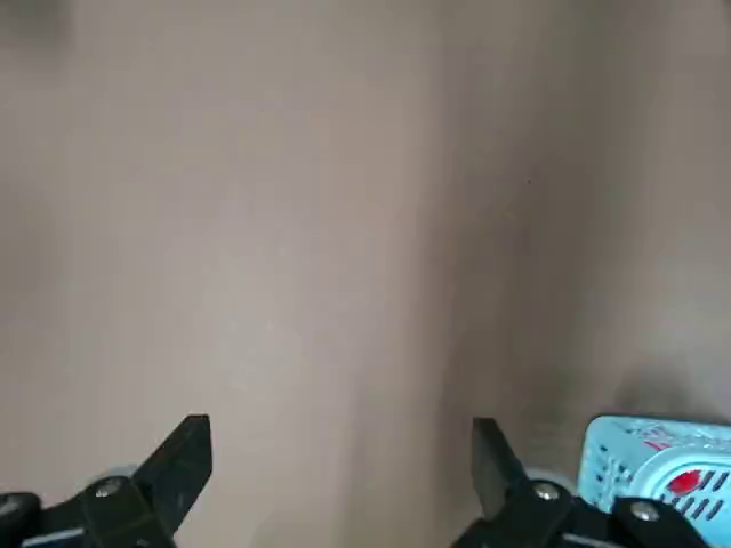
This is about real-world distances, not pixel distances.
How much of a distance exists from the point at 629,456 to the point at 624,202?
0.33m

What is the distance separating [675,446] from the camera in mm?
516

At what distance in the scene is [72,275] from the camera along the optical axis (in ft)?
1.98

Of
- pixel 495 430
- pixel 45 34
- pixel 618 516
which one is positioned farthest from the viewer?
pixel 45 34

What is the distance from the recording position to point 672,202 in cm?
60.8

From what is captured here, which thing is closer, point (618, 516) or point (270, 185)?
point (618, 516)

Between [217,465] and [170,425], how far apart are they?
88 mm

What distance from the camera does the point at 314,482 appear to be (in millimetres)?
641

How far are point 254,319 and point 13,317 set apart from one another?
33.3 cm

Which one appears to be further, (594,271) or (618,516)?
(594,271)

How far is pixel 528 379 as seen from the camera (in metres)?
0.63

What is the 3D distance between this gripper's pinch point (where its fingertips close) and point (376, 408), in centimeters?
49.3

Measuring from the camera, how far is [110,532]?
3.14 inches

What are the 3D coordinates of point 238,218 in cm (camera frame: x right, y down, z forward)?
(-17.5, -8.3, 59.9)

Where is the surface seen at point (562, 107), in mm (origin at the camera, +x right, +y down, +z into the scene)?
(262, -232, 592)

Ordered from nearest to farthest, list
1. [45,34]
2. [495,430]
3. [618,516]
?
[618,516], [495,430], [45,34]

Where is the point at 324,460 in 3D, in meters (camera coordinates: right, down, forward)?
(-0.061, 0.261, 0.638)

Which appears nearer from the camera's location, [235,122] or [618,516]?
[618,516]

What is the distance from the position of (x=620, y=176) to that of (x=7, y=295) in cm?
85.8

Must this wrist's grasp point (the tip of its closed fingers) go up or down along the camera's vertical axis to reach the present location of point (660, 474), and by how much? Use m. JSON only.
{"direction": "down", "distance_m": 0.160}

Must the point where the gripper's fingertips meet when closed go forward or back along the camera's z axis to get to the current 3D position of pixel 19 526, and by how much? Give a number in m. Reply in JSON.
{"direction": "back", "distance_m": 0.067}

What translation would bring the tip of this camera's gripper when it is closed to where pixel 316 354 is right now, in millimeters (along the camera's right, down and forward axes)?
(-62, 53, 465)

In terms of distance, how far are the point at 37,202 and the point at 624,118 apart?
31.53 inches

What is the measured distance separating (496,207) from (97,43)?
1.863 feet

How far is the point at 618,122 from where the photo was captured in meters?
0.59

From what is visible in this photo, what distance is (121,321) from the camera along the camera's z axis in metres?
0.61

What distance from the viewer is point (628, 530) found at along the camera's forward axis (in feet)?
0.28
